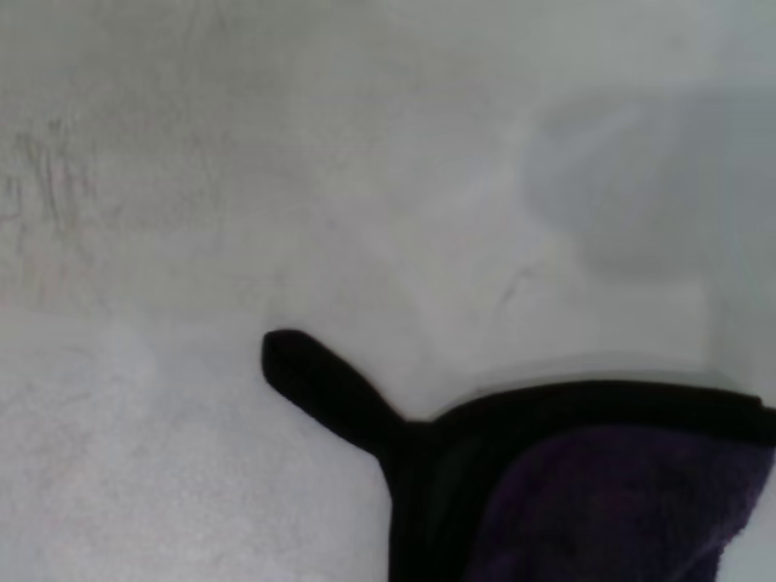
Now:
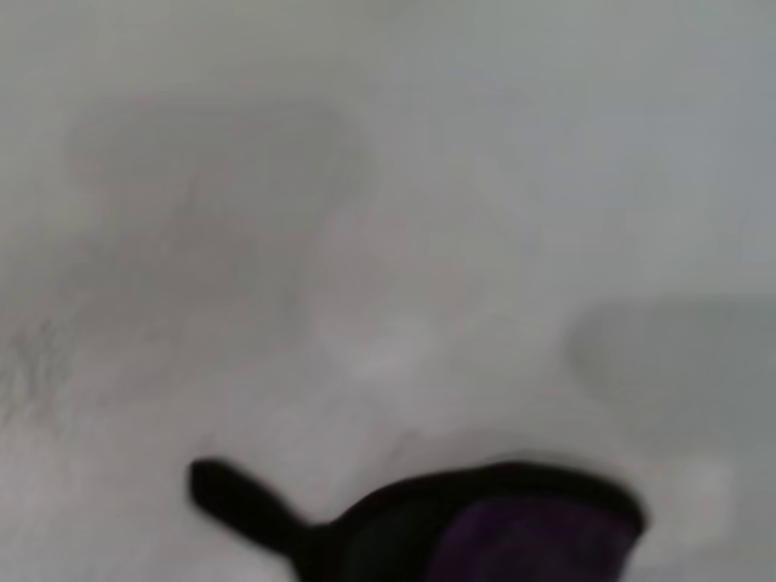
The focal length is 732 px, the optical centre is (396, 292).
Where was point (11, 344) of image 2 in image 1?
[15, 147]
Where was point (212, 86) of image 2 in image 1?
out of view
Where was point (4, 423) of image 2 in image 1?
[15, 246]
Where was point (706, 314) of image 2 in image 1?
out of view
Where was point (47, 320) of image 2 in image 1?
[60, 118]
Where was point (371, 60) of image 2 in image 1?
out of view
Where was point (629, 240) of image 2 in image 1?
out of view
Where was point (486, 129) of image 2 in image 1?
out of view
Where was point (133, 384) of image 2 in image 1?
[174, 204]
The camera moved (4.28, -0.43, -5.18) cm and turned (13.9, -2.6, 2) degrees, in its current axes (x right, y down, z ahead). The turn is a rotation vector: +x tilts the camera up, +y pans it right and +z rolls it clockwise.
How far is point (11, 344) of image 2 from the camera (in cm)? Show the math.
In image 1: (15, 147)
Lens distortion: small
Without the rotation = (15, 147) rotated by (-13.9, 2.6, -2) degrees = (60, 340)
Shift in x = 60 - 11 = 49 px
Pixels from centre = 60 - 396 = -336 px
Depth = (focal length * move right - pixels from centre * move ahead) / shift = (732 * 4.28 - (-336) * (-5.18)) / 49 = (3132.96 - 1740.48) / 49 = 1392.48 / 49 = 28.4 cm
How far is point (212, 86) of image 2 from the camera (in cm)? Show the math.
In image 1: out of view, so can't triangulate
Depth: about 30.1 cm
